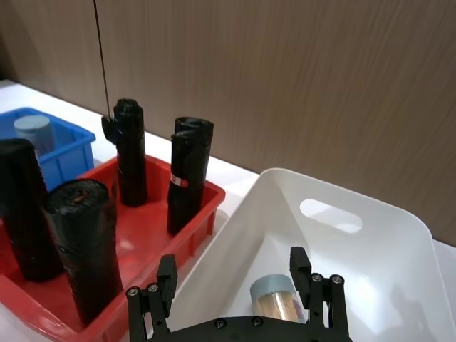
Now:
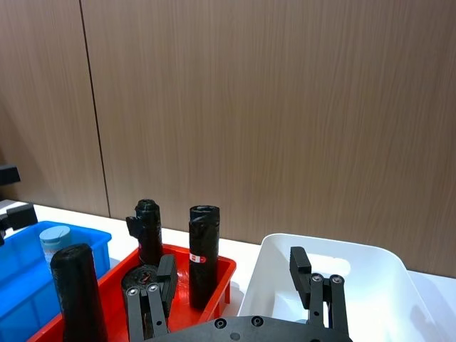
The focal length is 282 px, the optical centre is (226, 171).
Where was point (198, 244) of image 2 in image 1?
[180, 163]
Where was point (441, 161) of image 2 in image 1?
out of view
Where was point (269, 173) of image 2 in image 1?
[292, 93]
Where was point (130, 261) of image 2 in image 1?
[108, 169]
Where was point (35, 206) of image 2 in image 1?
[35, 92]
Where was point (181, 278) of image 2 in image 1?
[165, 197]
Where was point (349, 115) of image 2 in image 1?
[424, 23]
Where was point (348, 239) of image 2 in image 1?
[369, 190]
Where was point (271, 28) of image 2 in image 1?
out of view
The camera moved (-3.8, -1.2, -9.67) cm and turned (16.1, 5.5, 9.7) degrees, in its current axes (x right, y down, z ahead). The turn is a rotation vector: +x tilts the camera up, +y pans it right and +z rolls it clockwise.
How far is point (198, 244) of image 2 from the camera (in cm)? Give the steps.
In image 1: (180, 163)
Lens distortion: small
Without the rotation = (180, 163) rotated by (-16.1, -5.5, -9.7) degrees = (156, 255)
Disparity in x = 156 − 198 = -42 px
Pixels from centre = 156 − 226 = -70 px
Depth = (focal length × move right − pixels from centre × move ahead) / disparity = (282 × (-3.8) − (-70) × (-9.67)) / (-42) = (-1071.6 − 676.9) / (-42) = -1748.5 / (-42) = 41.6 cm
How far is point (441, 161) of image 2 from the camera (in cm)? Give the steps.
In image 1: out of view, so can't triangulate
Depth by eye ≈ 47.7 cm
